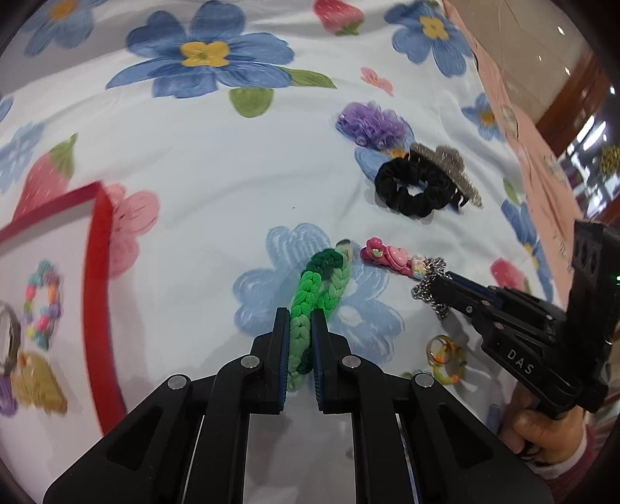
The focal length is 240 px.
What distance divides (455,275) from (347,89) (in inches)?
11.79

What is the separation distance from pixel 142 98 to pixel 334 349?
0.986ft

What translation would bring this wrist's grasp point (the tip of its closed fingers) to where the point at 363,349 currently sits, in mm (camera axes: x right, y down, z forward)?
(40, 24, 6)

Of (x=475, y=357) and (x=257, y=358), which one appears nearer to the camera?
(x=257, y=358)

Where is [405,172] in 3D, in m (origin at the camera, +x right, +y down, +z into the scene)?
(0.095, -0.073, 0.188)

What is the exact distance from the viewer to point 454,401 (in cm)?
5.2

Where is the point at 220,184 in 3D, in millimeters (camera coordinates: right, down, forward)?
(-57, -52, 163)

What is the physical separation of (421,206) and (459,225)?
0.067 m

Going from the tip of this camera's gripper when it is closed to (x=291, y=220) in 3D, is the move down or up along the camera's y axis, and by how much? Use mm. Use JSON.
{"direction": "up", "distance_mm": 59}

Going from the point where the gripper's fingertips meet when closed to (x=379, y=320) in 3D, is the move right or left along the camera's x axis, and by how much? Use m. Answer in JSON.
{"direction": "right", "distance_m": 0.054}

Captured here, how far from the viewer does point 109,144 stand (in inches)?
5.96

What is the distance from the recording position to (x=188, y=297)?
126 millimetres

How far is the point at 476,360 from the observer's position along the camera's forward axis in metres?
0.140

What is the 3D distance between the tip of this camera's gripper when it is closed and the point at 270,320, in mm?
16

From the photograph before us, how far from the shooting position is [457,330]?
0.154 m

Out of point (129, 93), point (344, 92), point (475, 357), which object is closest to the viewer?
point (475, 357)

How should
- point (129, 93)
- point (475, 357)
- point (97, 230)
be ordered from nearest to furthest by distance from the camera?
1. point (97, 230)
2. point (475, 357)
3. point (129, 93)

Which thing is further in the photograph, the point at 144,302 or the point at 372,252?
the point at 372,252

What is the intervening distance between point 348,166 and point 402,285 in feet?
0.375

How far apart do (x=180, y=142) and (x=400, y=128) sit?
0.234 meters

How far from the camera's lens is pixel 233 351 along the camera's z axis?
119mm

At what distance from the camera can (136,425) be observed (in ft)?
0.143

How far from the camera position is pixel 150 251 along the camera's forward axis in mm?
131

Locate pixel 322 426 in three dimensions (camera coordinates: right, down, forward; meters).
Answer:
(0.013, 0.095, 0.107)

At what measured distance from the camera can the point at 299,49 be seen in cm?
29.6

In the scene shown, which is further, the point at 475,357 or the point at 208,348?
the point at 475,357

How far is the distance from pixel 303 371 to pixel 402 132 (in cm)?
26.4
